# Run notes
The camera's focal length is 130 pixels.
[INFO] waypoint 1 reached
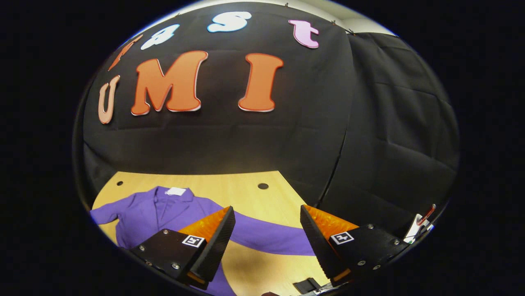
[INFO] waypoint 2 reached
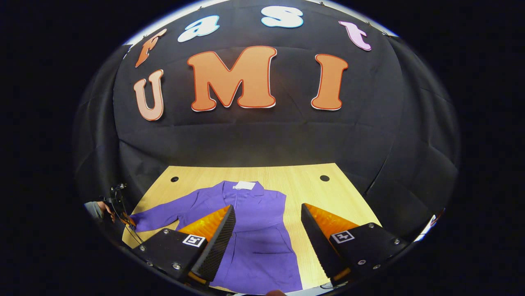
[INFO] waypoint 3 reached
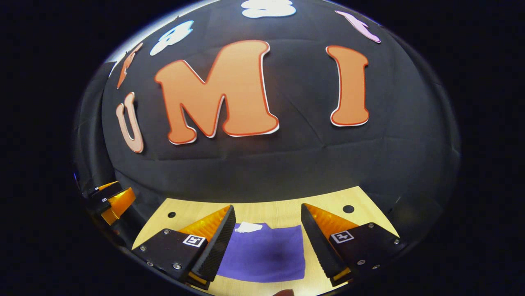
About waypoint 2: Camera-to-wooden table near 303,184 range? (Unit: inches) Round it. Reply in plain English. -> Seen from the camera, the wooden table near 303,184 lies at a depth of 24 inches.
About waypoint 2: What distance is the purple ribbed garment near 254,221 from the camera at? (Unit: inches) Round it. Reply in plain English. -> Seen from the camera, the purple ribbed garment near 254,221 lies at a depth of 16 inches.
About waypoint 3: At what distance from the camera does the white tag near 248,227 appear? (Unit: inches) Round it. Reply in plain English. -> Looking through the camera, the white tag near 248,227 is about 17 inches away.
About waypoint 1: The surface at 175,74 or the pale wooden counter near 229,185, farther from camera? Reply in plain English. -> Given the surface at 175,74 and the pale wooden counter near 229,185, the farther one from the lens is the pale wooden counter near 229,185.
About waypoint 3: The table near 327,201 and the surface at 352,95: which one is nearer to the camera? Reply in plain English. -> Between the surface at 352,95 and the table near 327,201, the nearer to the camera turns out to be the surface at 352,95.
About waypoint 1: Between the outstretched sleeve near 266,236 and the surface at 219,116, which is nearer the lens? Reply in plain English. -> Looking at the surface at 219,116 and the outstretched sleeve near 266,236, the camera sits closer to the outstretched sleeve near 266,236.
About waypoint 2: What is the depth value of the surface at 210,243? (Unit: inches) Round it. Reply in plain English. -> The camera is separated from the surface at 210,243 by 3 inches.
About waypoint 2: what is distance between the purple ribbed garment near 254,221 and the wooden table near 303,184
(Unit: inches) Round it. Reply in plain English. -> The Euclidean distance from the purple ribbed garment near 254,221 to the wooden table near 303,184 measures 12 inches.
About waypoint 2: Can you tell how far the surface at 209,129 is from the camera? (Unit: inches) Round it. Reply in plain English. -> The distance between the lens and the surface at 209,129 is 22 inches.
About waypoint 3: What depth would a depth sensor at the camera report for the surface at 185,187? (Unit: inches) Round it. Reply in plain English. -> In camera coordinates, the surface at 185,187 has a depth of 20 inches.
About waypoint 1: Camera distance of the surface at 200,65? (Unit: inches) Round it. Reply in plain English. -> From the lens, the surface at 200,65 is about 14 inches away.
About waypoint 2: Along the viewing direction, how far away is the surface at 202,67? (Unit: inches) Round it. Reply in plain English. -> The scene depth at the surface at 202,67 is 14 inches.
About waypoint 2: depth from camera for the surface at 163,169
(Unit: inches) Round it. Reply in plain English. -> The surface at 163,169 lies at roughly 28 inches from the camera.
